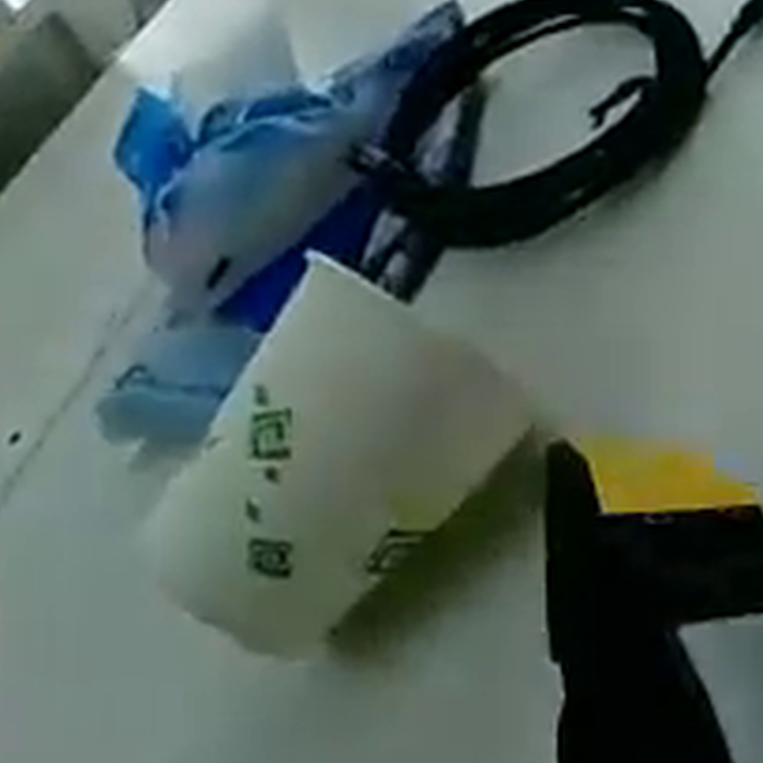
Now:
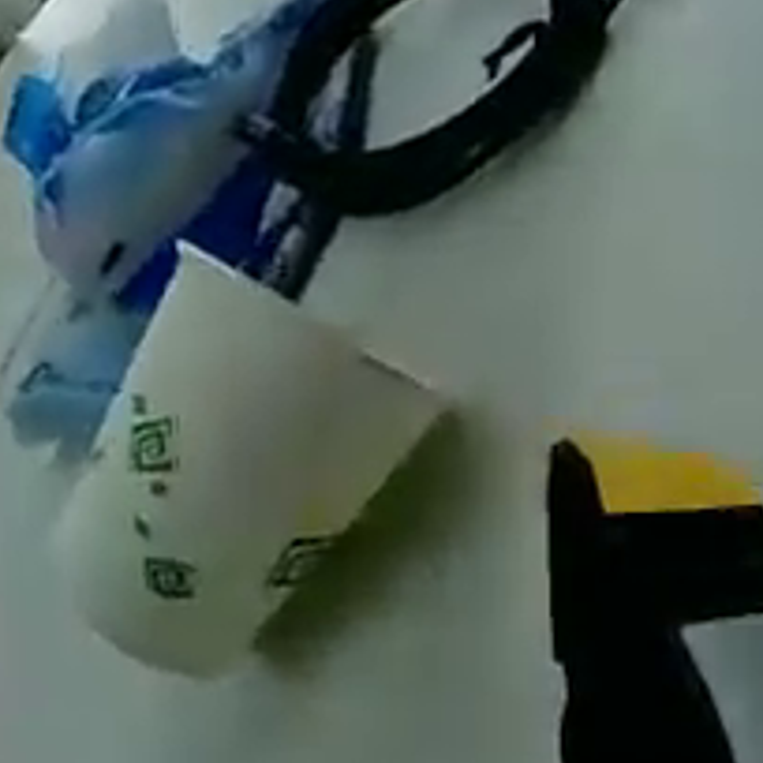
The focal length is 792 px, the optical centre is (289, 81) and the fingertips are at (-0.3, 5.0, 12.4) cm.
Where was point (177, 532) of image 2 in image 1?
[285, 517]
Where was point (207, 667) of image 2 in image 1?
[287, 648]
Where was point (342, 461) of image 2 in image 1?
[445, 462]
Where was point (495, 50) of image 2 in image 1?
[601, 102]
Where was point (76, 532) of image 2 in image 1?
[171, 518]
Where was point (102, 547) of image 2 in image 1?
[203, 530]
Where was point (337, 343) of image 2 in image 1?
[455, 349]
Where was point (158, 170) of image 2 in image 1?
[273, 191]
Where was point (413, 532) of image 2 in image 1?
[497, 535]
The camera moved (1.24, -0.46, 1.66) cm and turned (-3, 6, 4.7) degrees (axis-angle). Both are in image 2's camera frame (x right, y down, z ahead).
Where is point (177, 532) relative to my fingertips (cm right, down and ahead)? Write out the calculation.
Match in image 1: (285, 517)
Lens distortion: too large to triangulate
Depth by eye ≈ 13.5 cm
Right of the camera ≈ -2.2 cm
Down from the camera ≈ 8.8 cm
Offset = (right, down, depth) − fingertips = (-2.2, 8.8, 13.5) − (-0.3, 5.0, 12.4) = (-1.9, 3.8, 1.1) cm
Would the fingertips close on that exact spot? no
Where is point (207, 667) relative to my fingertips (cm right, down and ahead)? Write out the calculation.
Match in image 1: (287, 648)
Lens distortion: too large to triangulate
Depth by eye ≈ 13.4 cm
Right of the camera ≈ -1.7 cm
Down from the camera ≈ 12.5 cm
Offset = (right, down, depth) − fingertips = (-1.7, 12.5, 13.4) − (-0.3, 5.0, 12.4) = (-1.4, 7.5, 1.0) cm
Would the fingertips close on that exact spot? no
